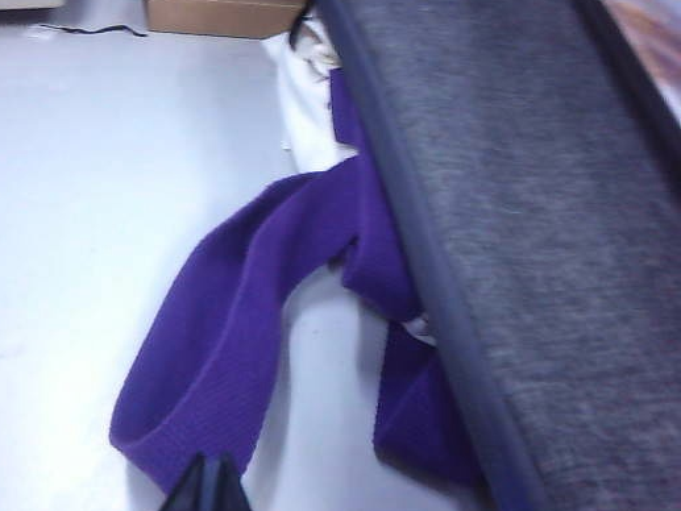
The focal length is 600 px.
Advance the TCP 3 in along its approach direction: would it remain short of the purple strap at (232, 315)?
yes

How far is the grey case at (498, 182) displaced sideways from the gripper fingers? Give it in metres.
right by 0.086 m

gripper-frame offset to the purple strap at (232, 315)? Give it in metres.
left by 0.006 m, down by 0.056 m, forward by 0.105 m

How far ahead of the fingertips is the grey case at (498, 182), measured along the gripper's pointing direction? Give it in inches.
roughly 5.0 in

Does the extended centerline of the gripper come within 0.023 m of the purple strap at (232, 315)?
no

